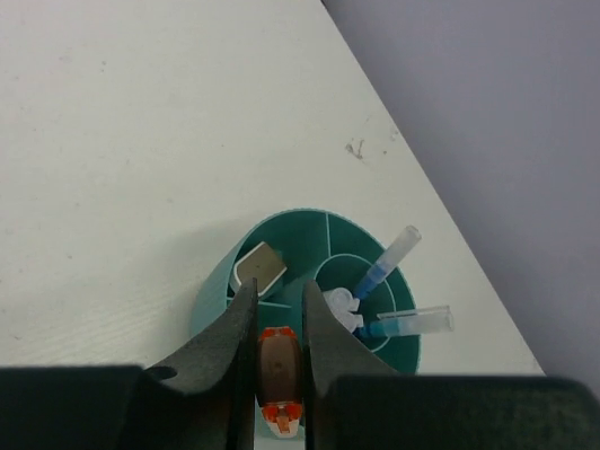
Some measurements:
Compute the depth of the point at <546, 77> in camera coordinates. Measure in centimeters. Tell me briefly.
Around 47.4 centimetres.

Compute the depth of the point at <438, 129> in camera coordinates. Measure in centimeters. Tell me briefly.
Around 57.9 centimetres.

Compute the depth of the point at <25, 150> in camera coordinates. Measure in centimeters. Tell me briefly.
Around 32.0 centimetres.

